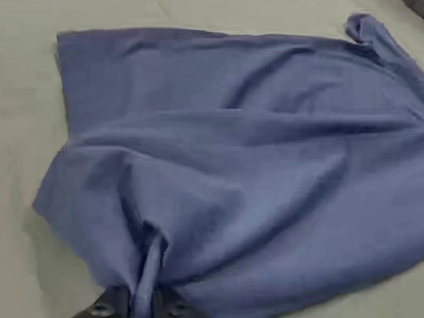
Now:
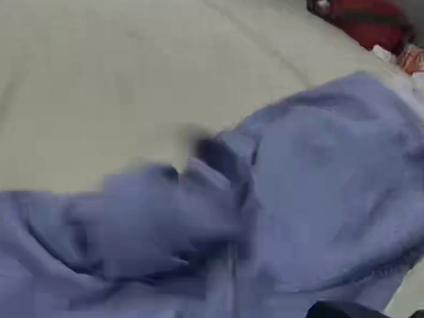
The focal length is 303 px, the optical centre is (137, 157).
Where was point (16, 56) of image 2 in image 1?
[272, 27]
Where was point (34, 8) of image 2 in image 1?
out of view
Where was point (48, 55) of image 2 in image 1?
[294, 33]
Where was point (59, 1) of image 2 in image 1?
out of view
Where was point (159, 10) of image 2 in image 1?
[338, 12]
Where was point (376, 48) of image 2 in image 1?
out of view
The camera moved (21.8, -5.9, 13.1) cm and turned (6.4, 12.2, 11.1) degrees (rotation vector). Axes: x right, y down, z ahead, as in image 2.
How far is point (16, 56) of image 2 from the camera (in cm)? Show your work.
Same point in image 1: (272, 27)
Lens distortion: too large to triangulate
Depth ≈ 32.7 cm
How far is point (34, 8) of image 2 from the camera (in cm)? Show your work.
Same point in image 1: out of view, so can't triangulate
Depth ≈ 48.1 cm
